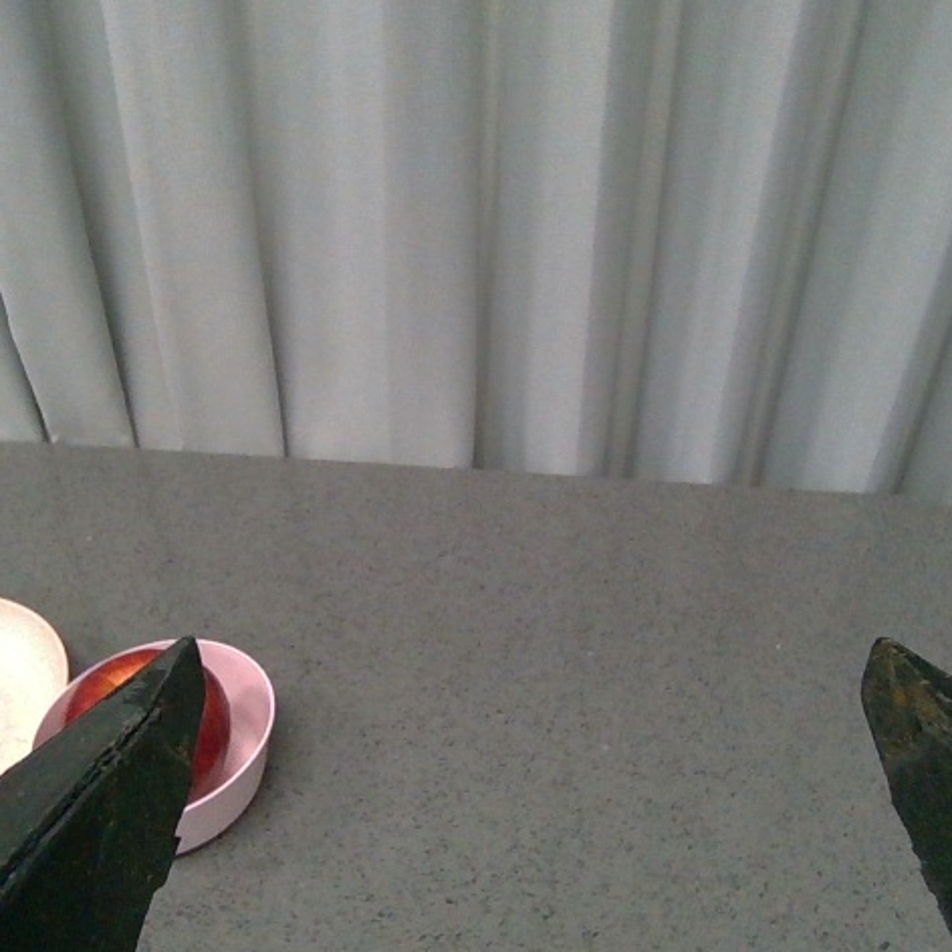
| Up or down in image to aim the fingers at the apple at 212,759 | Down |
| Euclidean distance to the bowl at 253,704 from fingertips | 362 mm |
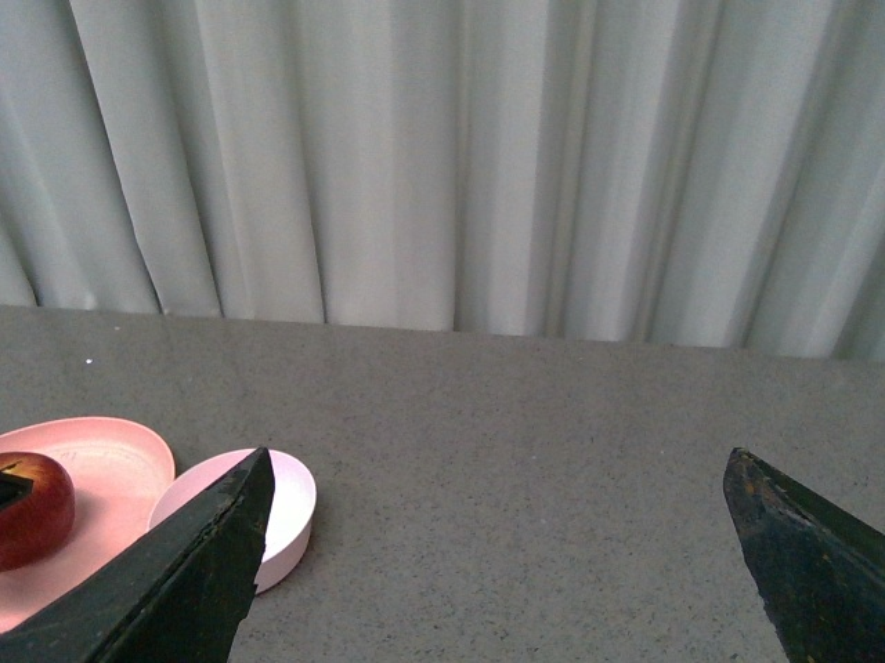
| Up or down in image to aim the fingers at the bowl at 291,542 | Down |
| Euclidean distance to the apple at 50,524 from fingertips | 430 mm |
